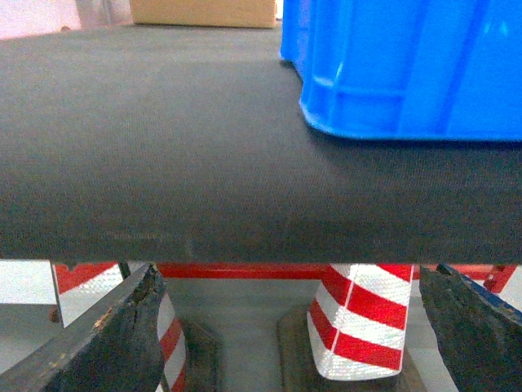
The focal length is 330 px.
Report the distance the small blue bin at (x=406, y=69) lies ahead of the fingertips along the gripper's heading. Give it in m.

Estimated 0.103 m.

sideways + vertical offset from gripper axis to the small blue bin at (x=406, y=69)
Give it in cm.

It's 6.3 cm to the right and 4.4 cm up.

